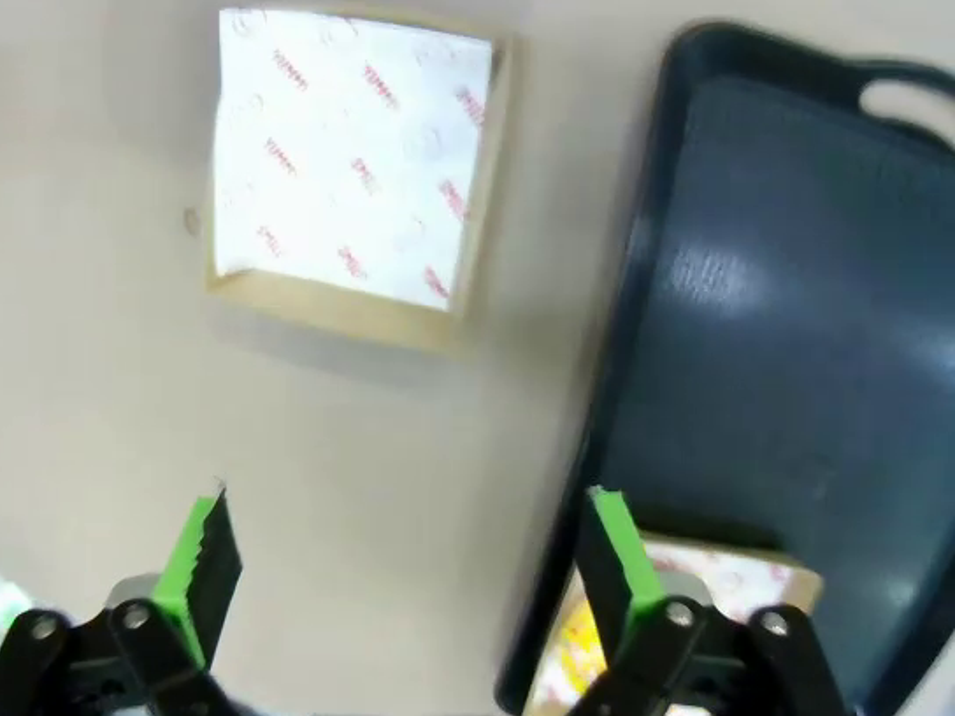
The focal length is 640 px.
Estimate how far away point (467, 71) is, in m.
0.271
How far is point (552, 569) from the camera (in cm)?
31.8
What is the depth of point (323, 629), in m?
0.385
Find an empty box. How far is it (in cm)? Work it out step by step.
Location: (353, 162)
Edge pixels: (322, 327), (375, 10)
Apparent size = sqrt((375 - 322)^2 + (327 - 10)^2) = 321 px
True size: about 15.3 cm
Distance from the camera = focal length * true size / apparent size = 640 * 15.3 / 321 = 30.5 cm
